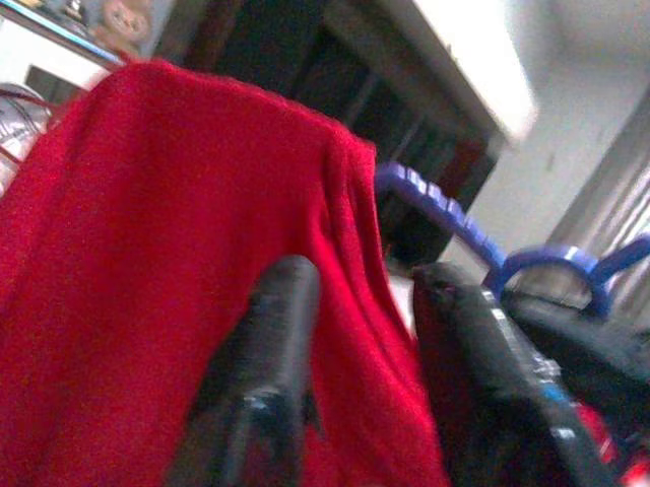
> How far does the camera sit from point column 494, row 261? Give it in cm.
About 15.5 centimeters from the camera.
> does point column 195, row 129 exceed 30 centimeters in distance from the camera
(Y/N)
N.
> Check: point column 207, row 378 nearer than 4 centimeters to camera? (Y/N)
N.
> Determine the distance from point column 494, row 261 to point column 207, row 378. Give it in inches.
Around 4.8 inches, point to point.
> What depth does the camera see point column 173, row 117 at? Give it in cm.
Depth: 16.3 centimeters.
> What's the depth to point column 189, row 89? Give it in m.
Around 0.160 meters.
